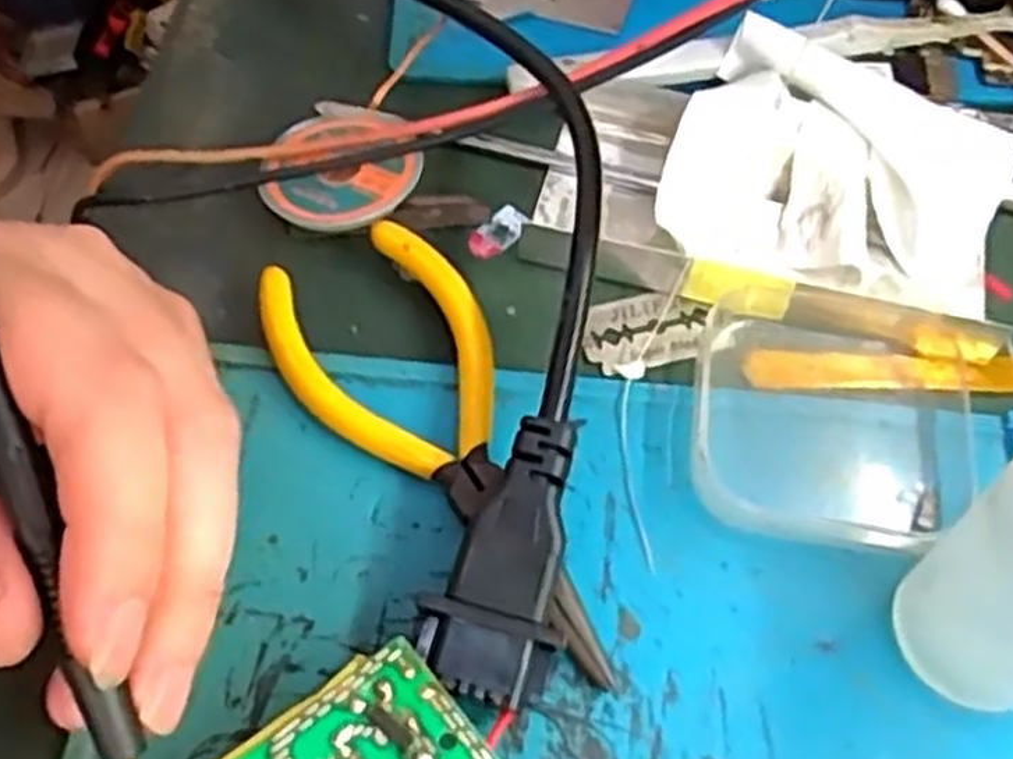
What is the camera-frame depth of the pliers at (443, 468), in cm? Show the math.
Edges: (412, 229), (596, 688)
Physical size across the view ≈ 11.9 cm
Apparent size = √((596 − 412)² + (688 − 229)²) = 495 px
Focal length ≈ 1070 px
Depth = focal length × physical size / apparent size = 1070 × 11.9 / 495 = 25.7 cm
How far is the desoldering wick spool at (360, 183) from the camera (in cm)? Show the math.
Edges: (259, 186), (416, 185)
Physical size across the view ≈ 4.5 cm
Apparent size = √((416 − 259)² + (186 − 185)²) = 157 px
Depth = focal length × physical size / apparent size = 1070 × 4.5 / 157 = 30.7 cm
